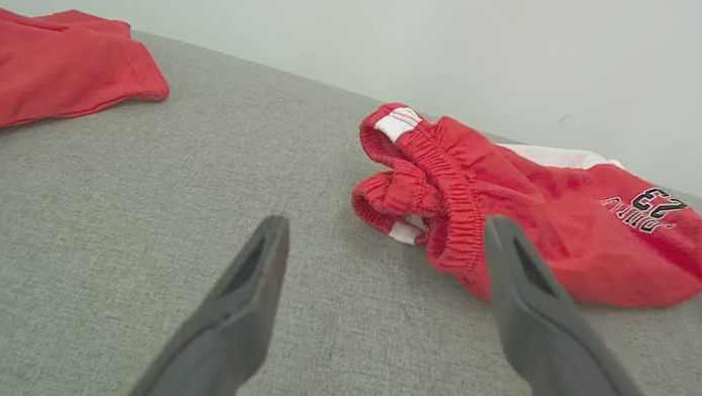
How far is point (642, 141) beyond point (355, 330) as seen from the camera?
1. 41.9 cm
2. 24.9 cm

1. 41.9 cm

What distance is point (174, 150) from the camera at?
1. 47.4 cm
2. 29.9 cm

2. 29.9 cm

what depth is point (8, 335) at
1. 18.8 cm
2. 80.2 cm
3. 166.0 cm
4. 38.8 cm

1. 18.8 cm

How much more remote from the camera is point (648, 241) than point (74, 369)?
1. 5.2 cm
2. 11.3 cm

2. 11.3 cm

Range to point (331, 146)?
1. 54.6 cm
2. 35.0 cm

2. 35.0 cm

